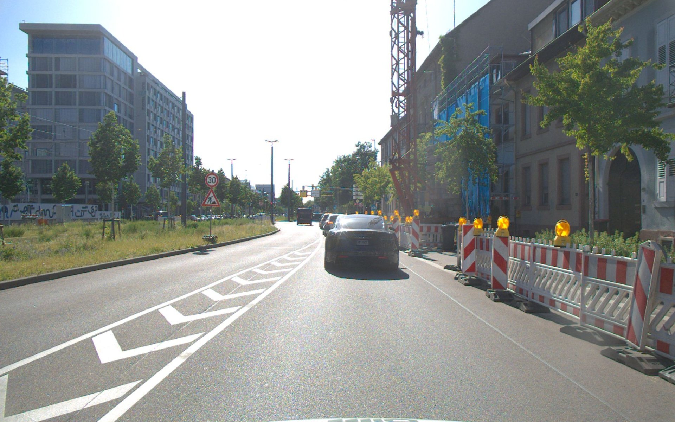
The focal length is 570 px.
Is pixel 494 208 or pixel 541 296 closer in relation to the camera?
pixel 541 296

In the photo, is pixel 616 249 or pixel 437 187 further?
pixel 437 187

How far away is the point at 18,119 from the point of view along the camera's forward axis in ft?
52.5

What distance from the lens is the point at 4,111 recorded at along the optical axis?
16.4 m

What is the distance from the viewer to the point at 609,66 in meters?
14.9

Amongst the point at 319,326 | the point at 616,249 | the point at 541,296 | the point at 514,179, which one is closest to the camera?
the point at 319,326

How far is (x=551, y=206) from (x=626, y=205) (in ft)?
19.9

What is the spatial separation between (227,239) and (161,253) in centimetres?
832

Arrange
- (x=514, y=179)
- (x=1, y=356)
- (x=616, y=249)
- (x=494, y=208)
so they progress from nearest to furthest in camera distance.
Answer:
1. (x=1, y=356)
2. (x=616, y=249)
3. (x=514, y=179)
4. (x=494, y=208)

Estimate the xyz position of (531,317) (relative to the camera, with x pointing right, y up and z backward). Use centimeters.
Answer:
(284, -158, -853)

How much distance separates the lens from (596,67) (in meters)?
14.8

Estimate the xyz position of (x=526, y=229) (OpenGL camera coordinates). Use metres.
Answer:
(9.63, -1.09, -29.79)

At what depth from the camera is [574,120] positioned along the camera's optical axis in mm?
14881

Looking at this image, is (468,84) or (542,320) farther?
(468,84)

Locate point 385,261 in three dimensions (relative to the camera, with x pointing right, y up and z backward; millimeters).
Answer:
(1068, -1297, -14217)

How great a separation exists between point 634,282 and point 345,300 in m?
4.84

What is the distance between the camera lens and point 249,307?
9.11 metres

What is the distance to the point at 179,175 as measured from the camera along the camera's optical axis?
36179 mm

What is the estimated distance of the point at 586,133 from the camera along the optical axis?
15318 millimetres

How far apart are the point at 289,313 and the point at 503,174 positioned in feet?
88.7

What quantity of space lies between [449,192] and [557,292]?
19776 millimetres

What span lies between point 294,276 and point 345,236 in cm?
165

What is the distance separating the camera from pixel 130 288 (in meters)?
11.0
